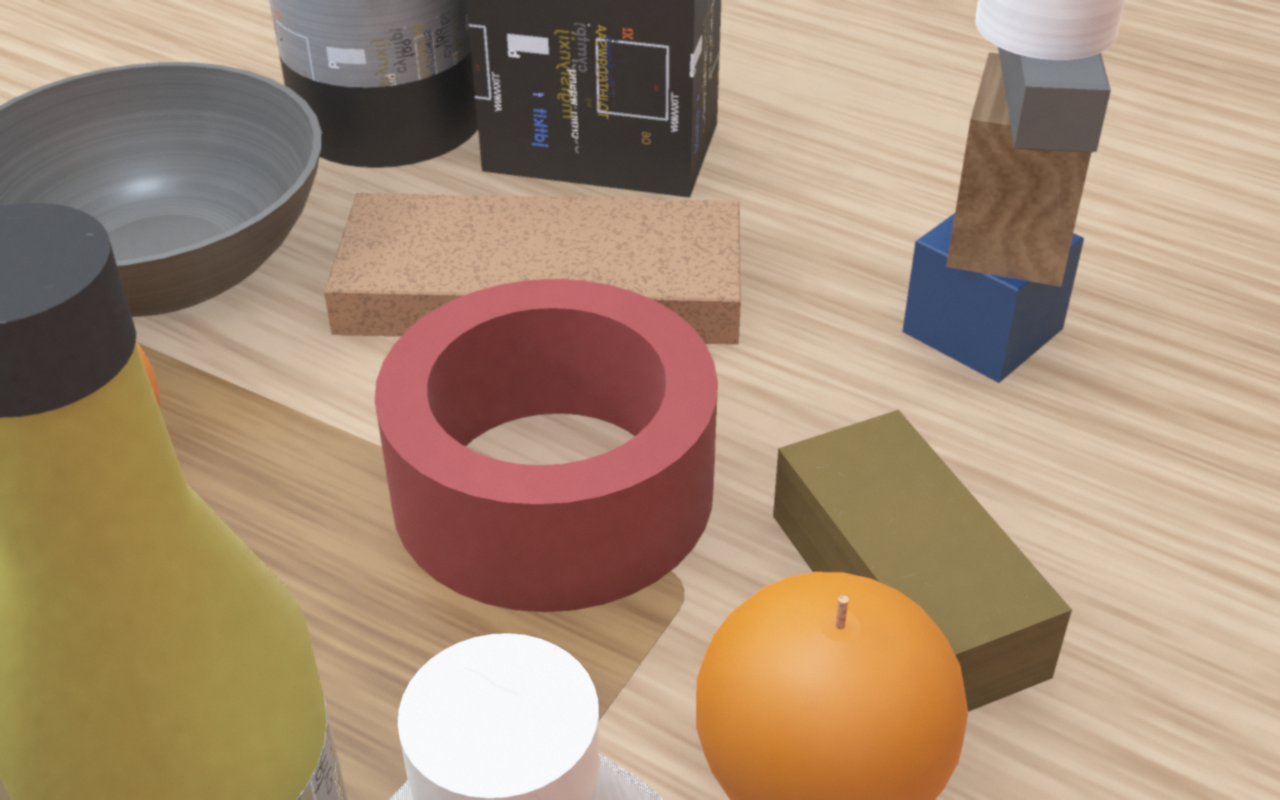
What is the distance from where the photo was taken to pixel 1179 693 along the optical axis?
444 millimetres

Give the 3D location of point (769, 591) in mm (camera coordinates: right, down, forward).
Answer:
(34, 51, 398)

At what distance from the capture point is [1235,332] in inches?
22.48

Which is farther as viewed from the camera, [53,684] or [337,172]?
[337,172]

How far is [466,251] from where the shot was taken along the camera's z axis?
1.886ft

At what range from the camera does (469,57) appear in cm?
65.6

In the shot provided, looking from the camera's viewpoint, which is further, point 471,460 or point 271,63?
point 271,63

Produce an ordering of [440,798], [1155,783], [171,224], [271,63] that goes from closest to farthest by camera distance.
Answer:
[440,798] → [1155,783] → [171,224] → [271,63]

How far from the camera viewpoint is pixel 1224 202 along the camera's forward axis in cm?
63.6

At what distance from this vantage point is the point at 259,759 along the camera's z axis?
0.268 meters

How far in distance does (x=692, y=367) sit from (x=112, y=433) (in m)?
0.272

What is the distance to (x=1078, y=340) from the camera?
56.8 centimetres

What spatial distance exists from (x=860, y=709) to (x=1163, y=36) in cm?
50.2

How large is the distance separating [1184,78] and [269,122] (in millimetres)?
424

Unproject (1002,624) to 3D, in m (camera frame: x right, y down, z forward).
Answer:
(0.102, 0.063, 0.424)

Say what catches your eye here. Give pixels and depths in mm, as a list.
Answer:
- block (1013, 196): 504 mm

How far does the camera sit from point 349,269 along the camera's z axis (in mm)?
567

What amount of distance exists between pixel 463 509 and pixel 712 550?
0.291ft
